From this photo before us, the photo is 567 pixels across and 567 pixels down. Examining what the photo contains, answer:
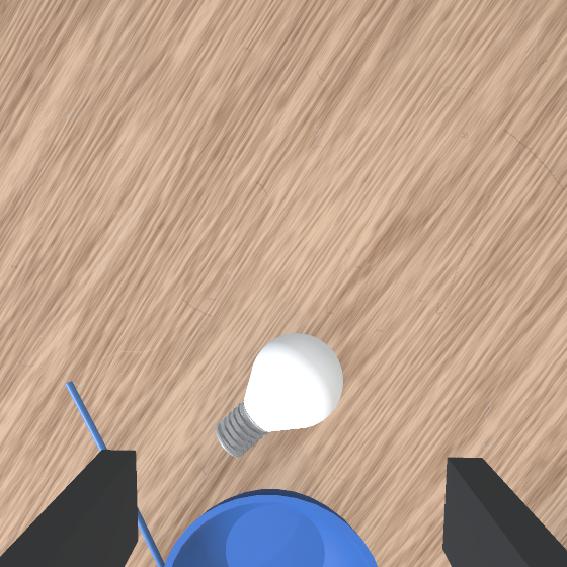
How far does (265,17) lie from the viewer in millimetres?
161

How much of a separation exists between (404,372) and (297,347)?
0.06 metres

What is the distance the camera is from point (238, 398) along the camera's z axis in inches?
6.91

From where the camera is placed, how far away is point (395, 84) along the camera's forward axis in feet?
0.53

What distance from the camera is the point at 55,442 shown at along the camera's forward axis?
0.593 feet

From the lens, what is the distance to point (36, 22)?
0.542 feet

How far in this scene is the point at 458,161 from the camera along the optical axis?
16.3 cm

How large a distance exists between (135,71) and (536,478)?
0.26 meters

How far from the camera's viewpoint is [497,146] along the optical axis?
0.532ft

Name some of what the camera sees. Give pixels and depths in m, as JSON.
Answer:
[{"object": "bulb", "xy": [284, 392], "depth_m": 0.136}]

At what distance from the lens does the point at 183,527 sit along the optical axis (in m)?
0.18

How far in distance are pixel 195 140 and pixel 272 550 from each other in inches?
7.55

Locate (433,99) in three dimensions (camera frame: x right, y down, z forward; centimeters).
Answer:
(6.5, -7.9, 16.2)

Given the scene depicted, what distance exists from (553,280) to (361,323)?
3.37 inches

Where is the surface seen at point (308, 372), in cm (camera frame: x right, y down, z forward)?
(0.9, 3.2, 13.7)
